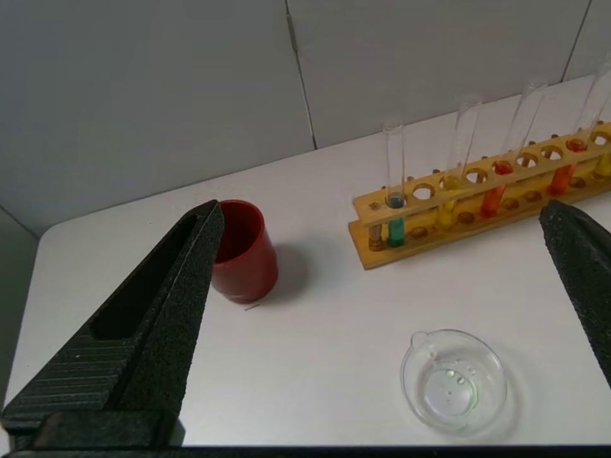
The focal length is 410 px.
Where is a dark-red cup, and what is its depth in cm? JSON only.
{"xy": [245, 266], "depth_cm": 40.0}
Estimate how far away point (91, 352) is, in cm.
7.1
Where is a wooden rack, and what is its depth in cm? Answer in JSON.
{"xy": [525, 198], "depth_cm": 49.5}
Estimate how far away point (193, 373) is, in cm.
41.4
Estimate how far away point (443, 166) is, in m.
0.560
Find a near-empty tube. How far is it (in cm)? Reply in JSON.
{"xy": [531, 97], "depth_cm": 35.0}
